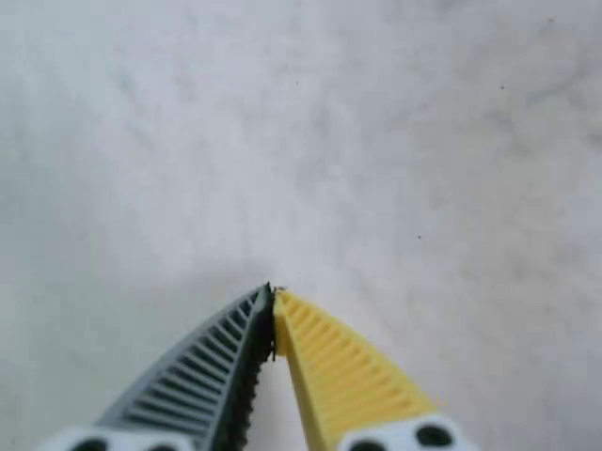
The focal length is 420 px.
How long would a straight line from pixel <26, 66> to pixel <36, 386> be?
1: 64mm
2: 122mm
2: 122mm
How much distance separates the camera from pixel <594, 304>?
1: 137mm
2: 286mm
1: 137mm
need distance pixel <177, 143> to pixel <111, 396>
1: 90mm
2: 246mm
3: 406mm
4: 149mm
1: 90mm
